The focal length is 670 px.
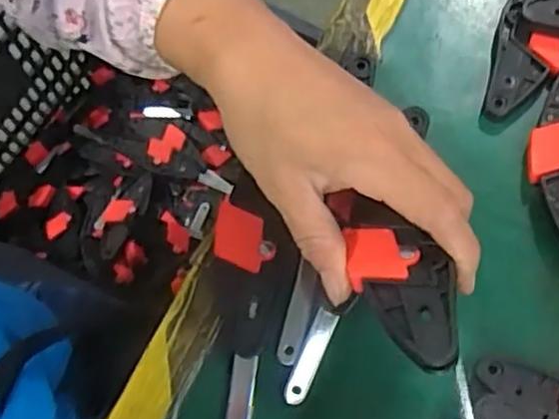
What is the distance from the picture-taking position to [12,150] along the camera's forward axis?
108.2 centimetres

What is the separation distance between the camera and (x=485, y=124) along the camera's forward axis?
407 mm

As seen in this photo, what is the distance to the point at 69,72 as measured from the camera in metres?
1.107

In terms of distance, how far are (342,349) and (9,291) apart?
0.860 feet

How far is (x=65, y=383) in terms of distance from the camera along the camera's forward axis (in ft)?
1.461

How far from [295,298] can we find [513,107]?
0.590 ft

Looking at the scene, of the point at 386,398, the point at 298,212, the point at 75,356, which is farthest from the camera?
the point at 75,356

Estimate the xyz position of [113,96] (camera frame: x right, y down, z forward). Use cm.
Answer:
(-24.5, -17.1, 107.9)

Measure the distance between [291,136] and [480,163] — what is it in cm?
15.5

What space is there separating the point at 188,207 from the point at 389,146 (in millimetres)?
658

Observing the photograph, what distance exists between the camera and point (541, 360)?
355mm

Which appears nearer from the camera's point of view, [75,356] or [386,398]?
[386,398]

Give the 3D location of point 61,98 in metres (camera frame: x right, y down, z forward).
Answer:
(-0.332, -0.173, 1.124)

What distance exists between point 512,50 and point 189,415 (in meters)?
0.290

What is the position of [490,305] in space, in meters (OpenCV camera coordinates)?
(0.119, 0.054, 0.361)

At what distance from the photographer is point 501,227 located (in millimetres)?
379

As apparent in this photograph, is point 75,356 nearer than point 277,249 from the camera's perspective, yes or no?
No

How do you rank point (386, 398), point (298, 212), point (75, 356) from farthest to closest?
point (75, 356)
point (386, 398)
point (298, 212)

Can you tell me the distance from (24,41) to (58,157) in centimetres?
16.7

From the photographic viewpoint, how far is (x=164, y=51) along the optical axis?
12.69 inches

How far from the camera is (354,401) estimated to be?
1.161 feet

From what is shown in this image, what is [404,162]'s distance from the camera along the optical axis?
287mm

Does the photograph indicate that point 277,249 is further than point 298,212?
Yes
